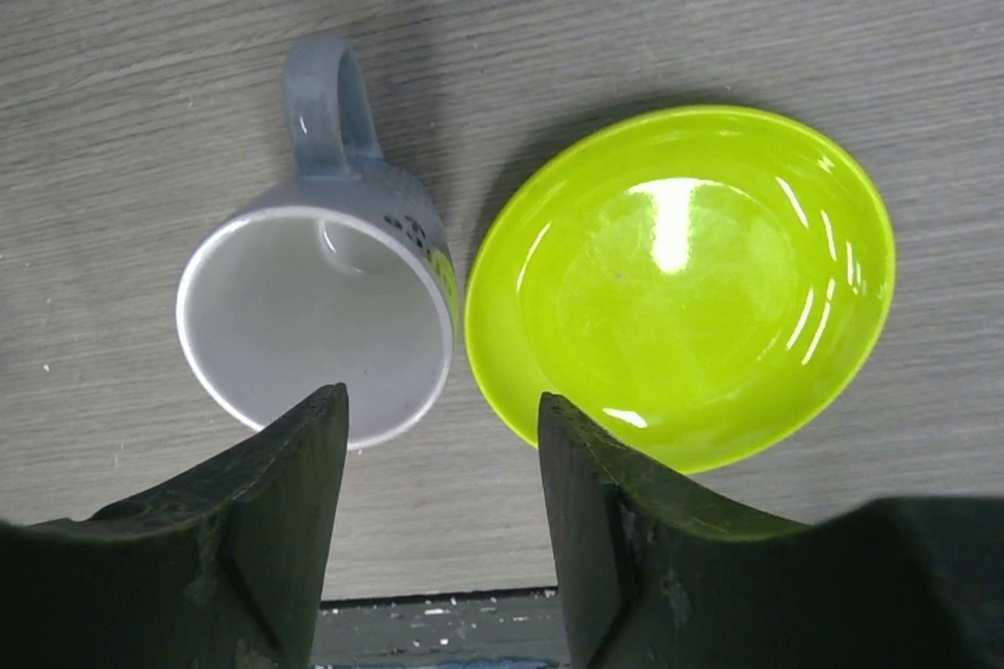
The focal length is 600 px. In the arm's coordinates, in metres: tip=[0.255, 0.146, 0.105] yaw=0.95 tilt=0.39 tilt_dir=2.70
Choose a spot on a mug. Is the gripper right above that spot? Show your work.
Mug: at (326, 254)
Spot straight below the gripper: (440, 391)
Offset right in the picture ~ -0.047 m
Offset up in the picture ~ 0.011 m
Picture right, in the arm's axes = (cos(yaw), sin(yaw)) = (cos(0.95), sin(0.95)) = (0.582, 0.813)
Picture up, in the arm's axes = (-sin(yaw), cos(yaw)) = (-0.813, 0.582)
Move = offset right * picture right + offset up * picture up = -0.047 * (0.582, 0.813) + 0.011 * (-0.813, 0.582) = (-0.036, -0.032) m
New position = tip + move = (0.255, 0.146) + (-0.036, -0.032) = (0.219, 0.114) m
Length of the move = sqrt((-0.036)**2 + (-0.032)**2) = 0.048 m
Lined up (within 0.02 m)? 0.048 >= 0.02, so no
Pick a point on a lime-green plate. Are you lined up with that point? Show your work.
Lime-green plate: at (683, 282)
Spot straight below the gripper: (440, 391)
Offset right in the picture ~ 0.084 m
Offset up in the picture ~ -0.004 m
Picture right, in the arm's axes = (cos(yaw), sin(yaw)) = (cos(0.95), sin(0.95)) = (0.582, 0.813)
Picture up, in the arm's axes = (-sin(yaw), cos(yaw)) = (-0.813, 0.582)
Move = offset right * picture right + offset up * picture up = 0.084 * (0.582, 0.813) + (-0.004) * (-0.813, 0.582) = (0.052, 0.066) m
New position = tip + move = (0.255, 0.146) + (0.052, 0.066) = (0.307, 0.212) m
Length of the move = sqrt(0.052**2 + 0.066**2) = 0.084 m
Lined up (within 0.02 m)? 0.084 >= 0.02, so no
